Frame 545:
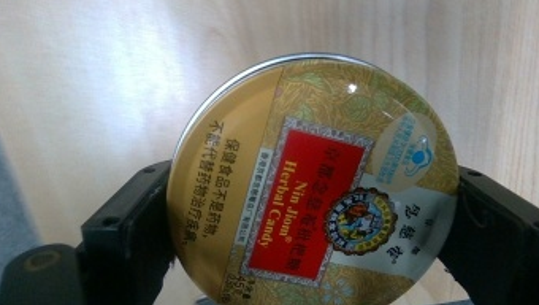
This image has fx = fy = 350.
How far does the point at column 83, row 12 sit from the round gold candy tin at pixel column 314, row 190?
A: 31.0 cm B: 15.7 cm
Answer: B: 15.7 cm
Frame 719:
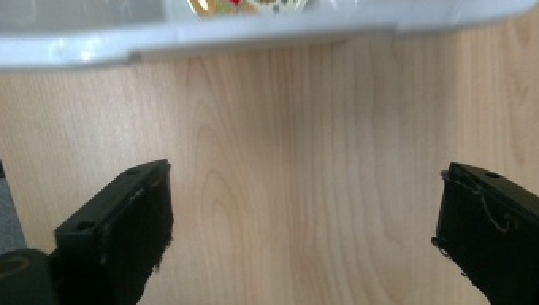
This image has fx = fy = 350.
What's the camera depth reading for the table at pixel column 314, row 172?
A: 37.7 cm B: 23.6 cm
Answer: B: 23.6 cm
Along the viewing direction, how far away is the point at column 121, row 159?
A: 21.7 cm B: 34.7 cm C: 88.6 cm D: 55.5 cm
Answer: A: 21.7 cm
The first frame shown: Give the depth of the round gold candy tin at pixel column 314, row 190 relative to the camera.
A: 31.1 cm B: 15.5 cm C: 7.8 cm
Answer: C: 7.8 cm
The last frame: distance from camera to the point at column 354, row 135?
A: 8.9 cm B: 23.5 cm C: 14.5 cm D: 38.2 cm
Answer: B: 23.5 cm
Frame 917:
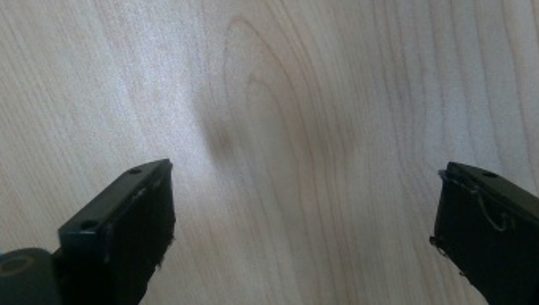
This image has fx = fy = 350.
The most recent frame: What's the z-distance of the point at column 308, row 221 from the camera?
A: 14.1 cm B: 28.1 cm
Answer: A: 14.1 cm
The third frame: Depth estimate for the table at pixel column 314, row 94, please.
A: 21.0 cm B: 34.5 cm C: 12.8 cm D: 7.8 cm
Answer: C: 12.8 cm
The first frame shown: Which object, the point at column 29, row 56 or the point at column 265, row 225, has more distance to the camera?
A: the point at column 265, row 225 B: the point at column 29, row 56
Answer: B: the point at column 29, row 56
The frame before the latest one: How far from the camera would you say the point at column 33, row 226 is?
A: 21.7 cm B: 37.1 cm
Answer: A: 21.7 cm
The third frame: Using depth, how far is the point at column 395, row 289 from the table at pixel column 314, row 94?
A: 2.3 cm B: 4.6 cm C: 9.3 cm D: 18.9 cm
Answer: C: 9.3 cm
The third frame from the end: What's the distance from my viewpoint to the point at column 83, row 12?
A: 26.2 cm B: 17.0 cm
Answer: B: 17.0 cm
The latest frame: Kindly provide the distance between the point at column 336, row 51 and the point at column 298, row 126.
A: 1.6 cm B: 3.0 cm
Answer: B: 3.0 cm
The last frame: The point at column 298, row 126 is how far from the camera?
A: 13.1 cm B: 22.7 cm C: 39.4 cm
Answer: A: 13.1 cm
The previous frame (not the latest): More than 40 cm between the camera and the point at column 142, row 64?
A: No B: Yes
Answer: A: No
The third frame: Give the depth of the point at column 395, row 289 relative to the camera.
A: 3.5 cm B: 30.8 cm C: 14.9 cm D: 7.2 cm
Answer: C: 14.9 cm
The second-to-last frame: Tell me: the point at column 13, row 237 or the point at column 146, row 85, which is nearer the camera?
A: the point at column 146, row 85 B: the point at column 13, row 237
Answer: A: the point at column 146, row 85
